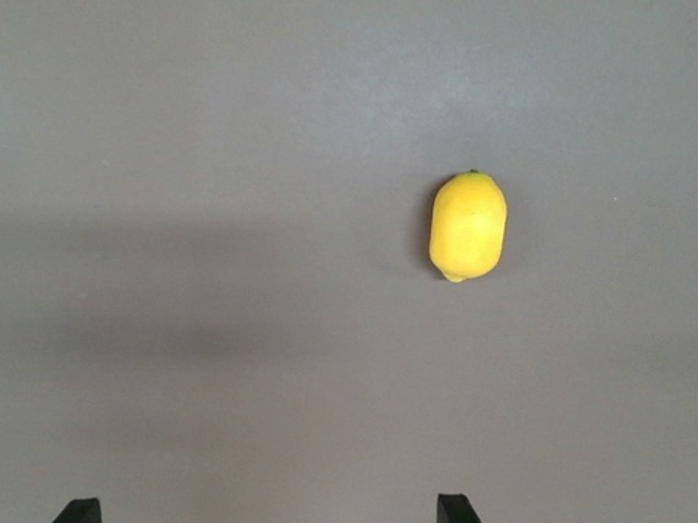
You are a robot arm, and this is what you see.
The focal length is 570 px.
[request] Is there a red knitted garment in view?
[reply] no
